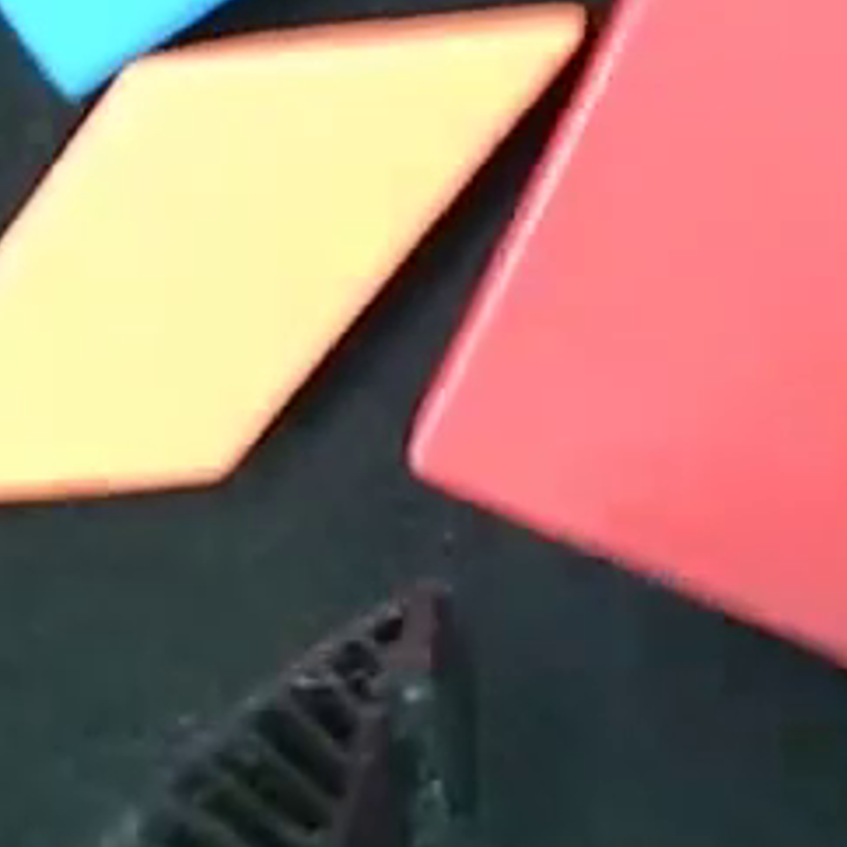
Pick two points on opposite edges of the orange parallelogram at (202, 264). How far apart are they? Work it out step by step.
Actual size ≈ 2.7 cm
Endpoints: (64, 150), (320, 362)
Size in pixels = √((320 - 64)² + (362 - 150)²) = 332 px
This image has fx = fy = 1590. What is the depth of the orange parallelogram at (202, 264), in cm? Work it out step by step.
Distance = focal length × actual size / size in pixels = 1590 × 2.7 / 332 = 12.9 cm
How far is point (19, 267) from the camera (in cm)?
13.3
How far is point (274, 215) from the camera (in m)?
0.132
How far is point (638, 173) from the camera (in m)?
0.134
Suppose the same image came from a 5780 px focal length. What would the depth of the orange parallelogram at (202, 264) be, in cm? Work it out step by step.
Distance = focal length × actual size / size in pixels = 5780 × 2.7 / 332 = 47.0 cm
